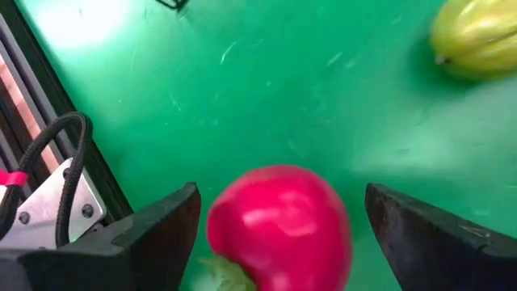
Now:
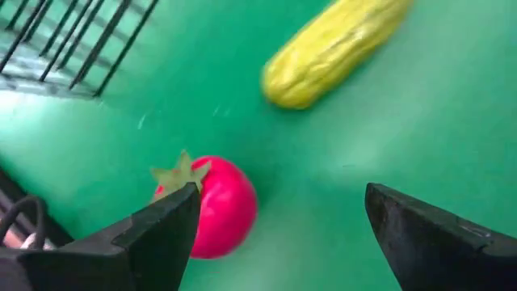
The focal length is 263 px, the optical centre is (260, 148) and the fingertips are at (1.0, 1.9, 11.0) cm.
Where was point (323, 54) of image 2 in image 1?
out of view
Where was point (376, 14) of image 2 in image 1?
out of view
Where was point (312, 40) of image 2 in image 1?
out of view
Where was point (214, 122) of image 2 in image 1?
[323, 75]
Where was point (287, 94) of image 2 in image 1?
[485, 51]
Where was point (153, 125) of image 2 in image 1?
[241, 62]
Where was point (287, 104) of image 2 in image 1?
[473, 68]
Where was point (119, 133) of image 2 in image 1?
[196, 63]
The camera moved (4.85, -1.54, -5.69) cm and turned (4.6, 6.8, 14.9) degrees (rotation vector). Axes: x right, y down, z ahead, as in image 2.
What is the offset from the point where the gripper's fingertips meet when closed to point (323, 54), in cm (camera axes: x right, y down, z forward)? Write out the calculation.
Match in image 1: out of view, so can't triangulate
Estimated depth ≈ 16.8 cm
Right of the camera = (x - centre x) · depth / focal length = (323 - 260) · 16.8 / 263 = 4.0 cm
Down from the camera = (y - centre y) · depth / focal length = (54 - 148) · 16.8 / 263 = -6.0 cm
From the fingertips = (right, down, depth) - fingertips = (4.0, -6.0, 16.8) - (1.0, 1.9, 11.0) = (3.0, -7.9, 5.8) cm
Between the fingers? no
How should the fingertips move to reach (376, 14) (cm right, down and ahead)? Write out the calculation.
Match in image 1: out of view, so can't triangulate
Estimated depth ≈ 17.0 cm
Right of the camera = (x - centre x) · depth / focal length = (376 - 260) · 17.0 / 263 = 7.5 cm
Down from the camera = (y - centre y) · depth / focal length = (14 - 148) · 17.0 / 263 = -8.7 cm
From the fingertips = (right, down, depth) - fingertips = (7.5, -8.7, 17.0) - (1.0, 1.9, 11.0) = (6.5, -10.6, 6.0) cm
Between the fingers? no
